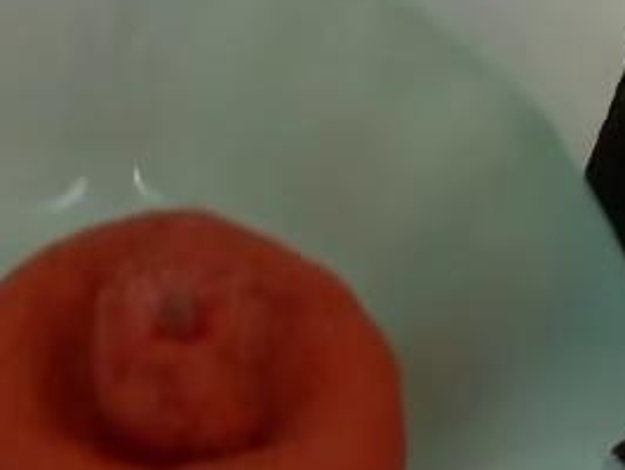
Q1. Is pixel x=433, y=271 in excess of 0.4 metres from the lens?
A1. No.

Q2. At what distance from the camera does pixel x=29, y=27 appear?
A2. Approximately 0.331 metres.

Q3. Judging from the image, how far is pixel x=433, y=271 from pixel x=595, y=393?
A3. Approximately 0.061 metres.

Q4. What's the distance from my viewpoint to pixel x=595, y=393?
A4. Approximately 0.259 metres.

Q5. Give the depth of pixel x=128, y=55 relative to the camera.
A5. Approximately 0.337 metres.

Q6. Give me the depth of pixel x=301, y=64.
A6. Approximately 0.333 metres.

